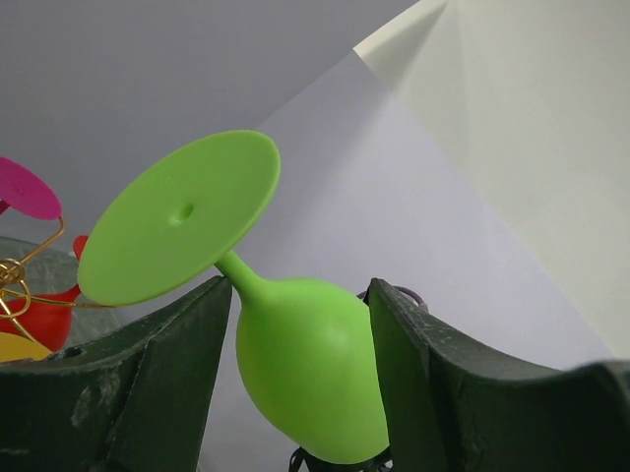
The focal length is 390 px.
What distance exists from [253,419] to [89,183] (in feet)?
2.065

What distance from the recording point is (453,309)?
876 millimetres

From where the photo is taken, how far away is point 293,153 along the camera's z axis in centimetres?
96.8

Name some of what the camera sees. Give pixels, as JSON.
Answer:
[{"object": "green wine glass", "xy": [310, 378]}]

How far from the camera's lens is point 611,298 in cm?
86.7

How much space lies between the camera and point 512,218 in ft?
2.984

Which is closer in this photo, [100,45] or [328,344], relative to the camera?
[328,344]

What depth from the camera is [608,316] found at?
863mm

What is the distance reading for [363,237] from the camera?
91.1 cm

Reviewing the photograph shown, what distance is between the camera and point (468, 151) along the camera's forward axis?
37.03 inches

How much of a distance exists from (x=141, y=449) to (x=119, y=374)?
0.023 metres

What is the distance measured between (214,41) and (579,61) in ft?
2.798

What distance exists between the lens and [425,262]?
895 mm

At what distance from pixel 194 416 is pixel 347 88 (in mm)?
969

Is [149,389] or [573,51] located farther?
[573,51]

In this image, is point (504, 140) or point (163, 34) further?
point (504, 140)

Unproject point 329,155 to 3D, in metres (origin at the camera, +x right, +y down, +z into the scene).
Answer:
(0.038, -0.205, 0.954)

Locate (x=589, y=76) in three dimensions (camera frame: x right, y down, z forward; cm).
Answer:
(65.9, -38.9, 91.2)
